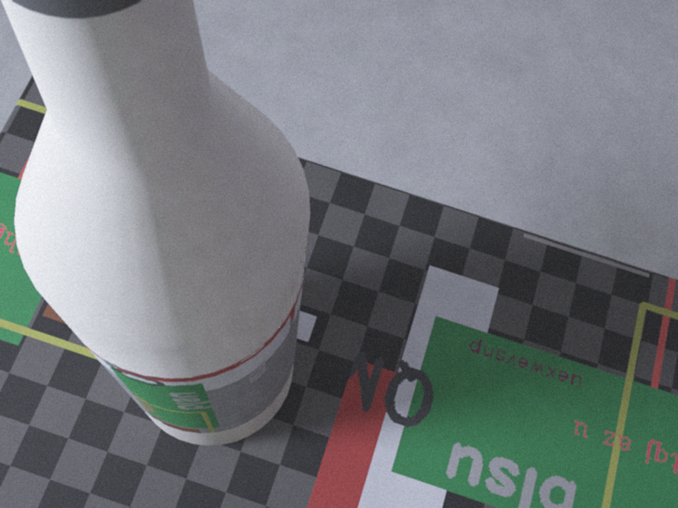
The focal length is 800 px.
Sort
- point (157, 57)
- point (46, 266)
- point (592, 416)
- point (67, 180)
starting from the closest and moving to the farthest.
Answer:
point (157, 57) < point (67, 180) < point (46, 266) < point (592, 416)

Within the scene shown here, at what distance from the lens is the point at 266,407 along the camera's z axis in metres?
0.335

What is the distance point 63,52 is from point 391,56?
3.660 ft

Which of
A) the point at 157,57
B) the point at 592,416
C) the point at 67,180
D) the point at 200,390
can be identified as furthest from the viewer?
the point at 592,416

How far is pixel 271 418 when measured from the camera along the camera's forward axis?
0.375 meters

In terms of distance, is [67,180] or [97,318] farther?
[97,318]

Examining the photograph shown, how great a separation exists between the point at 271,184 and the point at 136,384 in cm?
9.7

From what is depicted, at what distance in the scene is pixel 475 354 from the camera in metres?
0.394

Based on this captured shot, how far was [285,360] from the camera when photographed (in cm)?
29.3

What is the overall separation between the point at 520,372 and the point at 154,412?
182 millimetres

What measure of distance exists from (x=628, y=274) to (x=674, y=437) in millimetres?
84

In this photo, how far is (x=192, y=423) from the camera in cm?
30.7

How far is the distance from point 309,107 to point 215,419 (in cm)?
89.5

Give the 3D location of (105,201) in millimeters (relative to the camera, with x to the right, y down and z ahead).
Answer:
(-47, -11, 161)

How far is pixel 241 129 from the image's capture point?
0.175 m

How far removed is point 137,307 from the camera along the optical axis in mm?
185

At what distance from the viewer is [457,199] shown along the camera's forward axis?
3.679ft

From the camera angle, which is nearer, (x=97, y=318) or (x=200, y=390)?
(x=97, y=318)

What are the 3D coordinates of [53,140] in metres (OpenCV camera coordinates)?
(-0.057, -0.023, 0.160)

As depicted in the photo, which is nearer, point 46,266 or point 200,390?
point 46,266

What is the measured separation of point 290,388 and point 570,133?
906 mm

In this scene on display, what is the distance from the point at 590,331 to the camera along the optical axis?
403 mm

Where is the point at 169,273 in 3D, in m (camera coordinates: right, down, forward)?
(-0.038, 0.004, 0.177)
